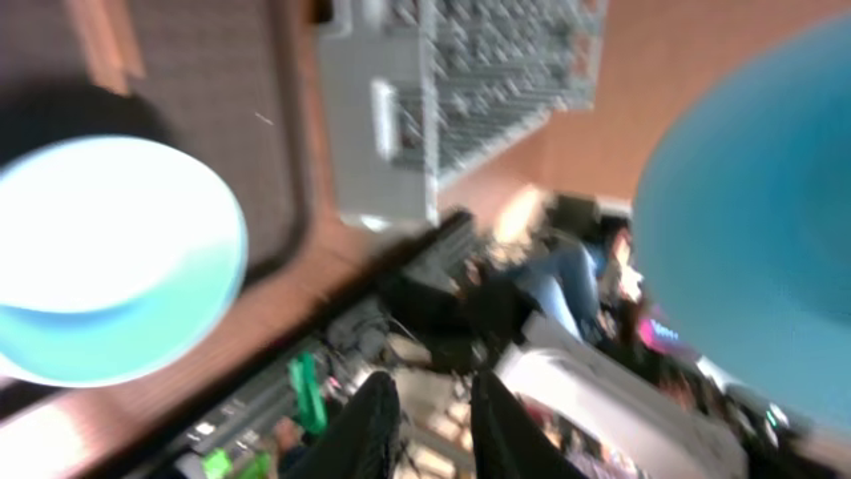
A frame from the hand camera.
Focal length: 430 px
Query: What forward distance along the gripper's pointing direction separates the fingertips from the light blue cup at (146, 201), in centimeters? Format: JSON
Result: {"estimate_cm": 15.6}
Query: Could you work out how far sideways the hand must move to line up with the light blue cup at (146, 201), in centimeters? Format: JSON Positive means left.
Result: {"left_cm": 15.9}
